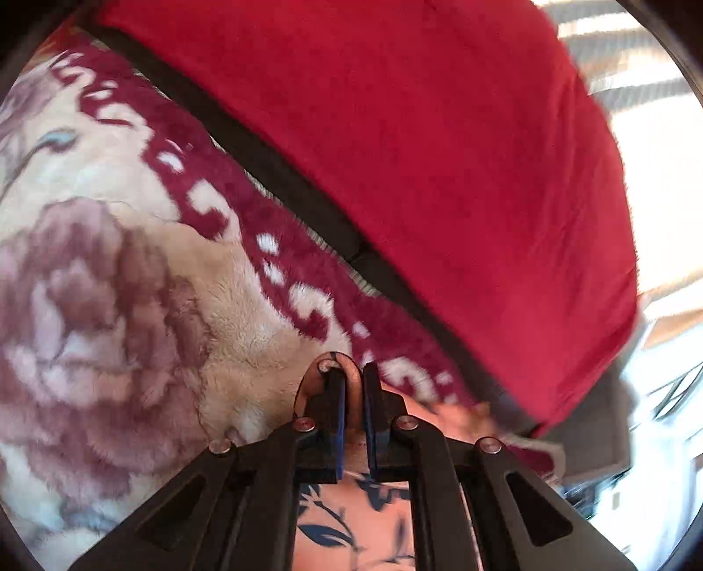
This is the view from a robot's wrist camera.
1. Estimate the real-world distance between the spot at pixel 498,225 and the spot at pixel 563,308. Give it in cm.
roughly 20.3 cm
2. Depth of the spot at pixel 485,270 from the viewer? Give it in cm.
The camera is 33.1 cm from the spot at pixel 485,270.
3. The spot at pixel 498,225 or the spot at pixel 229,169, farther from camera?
My answer is the spot at pixel 498,225.
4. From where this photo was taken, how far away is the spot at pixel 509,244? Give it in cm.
Estimated at 30.1 cm.
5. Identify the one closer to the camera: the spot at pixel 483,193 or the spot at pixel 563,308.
Should be the spot at pixel 483,193.
